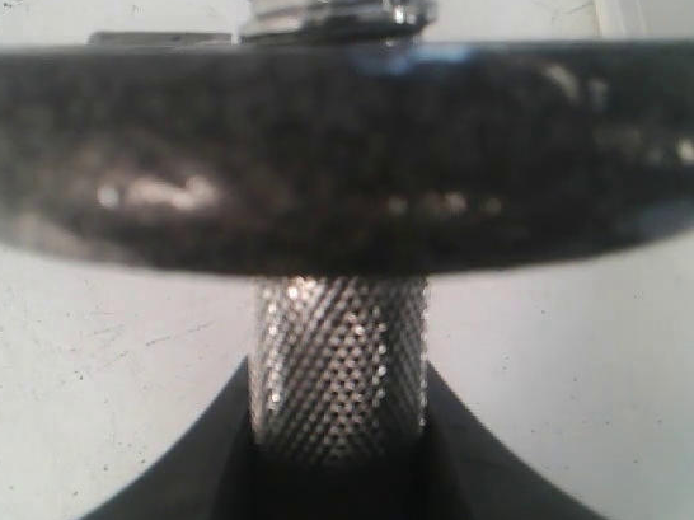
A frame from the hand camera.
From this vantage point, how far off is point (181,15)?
17.4 centimeters.
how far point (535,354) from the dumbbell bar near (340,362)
11.8 centimeters.
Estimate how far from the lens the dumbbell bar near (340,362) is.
8.2 centimeters.
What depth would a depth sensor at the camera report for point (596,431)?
18.6 centimeters.
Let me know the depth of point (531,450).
18.3 centimeters.
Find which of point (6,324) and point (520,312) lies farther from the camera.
Point (520,312).
